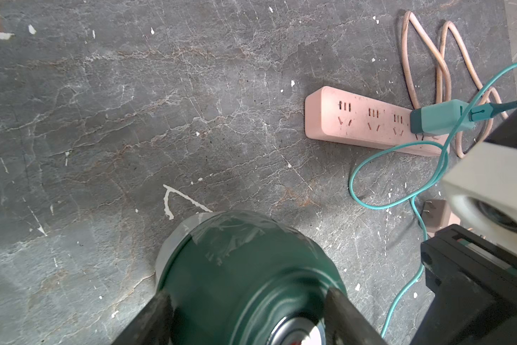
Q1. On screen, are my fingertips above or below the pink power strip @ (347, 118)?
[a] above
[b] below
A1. b

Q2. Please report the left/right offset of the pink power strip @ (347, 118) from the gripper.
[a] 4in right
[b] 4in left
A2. a

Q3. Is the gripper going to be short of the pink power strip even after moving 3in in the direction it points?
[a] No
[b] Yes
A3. b

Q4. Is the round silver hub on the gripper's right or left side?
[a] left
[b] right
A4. b

